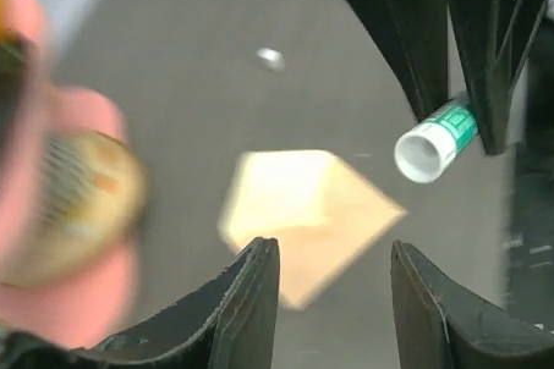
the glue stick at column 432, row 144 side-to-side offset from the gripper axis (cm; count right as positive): +3.4
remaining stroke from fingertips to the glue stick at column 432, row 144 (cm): 3.7
